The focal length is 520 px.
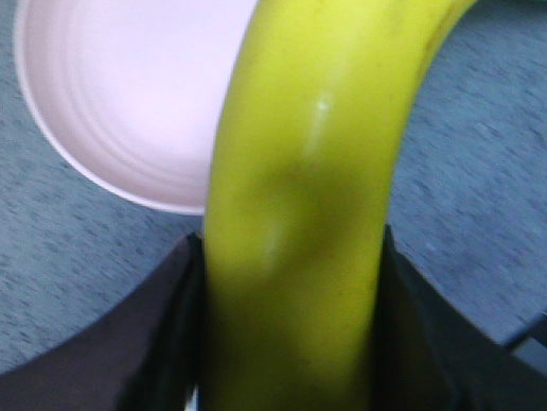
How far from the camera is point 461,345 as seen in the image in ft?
0.267

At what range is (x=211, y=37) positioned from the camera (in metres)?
0.277

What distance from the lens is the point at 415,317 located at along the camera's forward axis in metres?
0.090

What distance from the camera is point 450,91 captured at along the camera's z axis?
27.1 cm

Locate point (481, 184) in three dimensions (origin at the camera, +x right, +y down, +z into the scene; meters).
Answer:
(0.107, -0.011, 0.264)

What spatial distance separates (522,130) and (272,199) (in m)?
0.218

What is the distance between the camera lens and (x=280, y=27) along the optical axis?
9.6cm

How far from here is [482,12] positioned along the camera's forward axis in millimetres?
276

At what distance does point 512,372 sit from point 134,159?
22.2 centimetres

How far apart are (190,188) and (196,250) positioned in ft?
0.498

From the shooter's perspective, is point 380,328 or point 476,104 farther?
point 476,104

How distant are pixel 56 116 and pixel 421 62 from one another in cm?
20.8

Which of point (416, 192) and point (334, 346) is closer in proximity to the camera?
point (334, 346)

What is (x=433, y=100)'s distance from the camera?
0.271 meters

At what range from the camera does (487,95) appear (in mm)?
269

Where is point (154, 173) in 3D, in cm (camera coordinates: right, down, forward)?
(-6.0, -1.6, 26.3)

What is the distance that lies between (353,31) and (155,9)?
21.7 cm

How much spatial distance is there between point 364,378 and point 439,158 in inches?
7.18

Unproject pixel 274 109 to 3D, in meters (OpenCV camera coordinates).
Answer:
(0.000, -0.018, 0.095)

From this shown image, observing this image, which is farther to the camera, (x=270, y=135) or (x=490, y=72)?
(x=490, y=72)

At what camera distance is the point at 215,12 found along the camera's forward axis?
0.914 feet
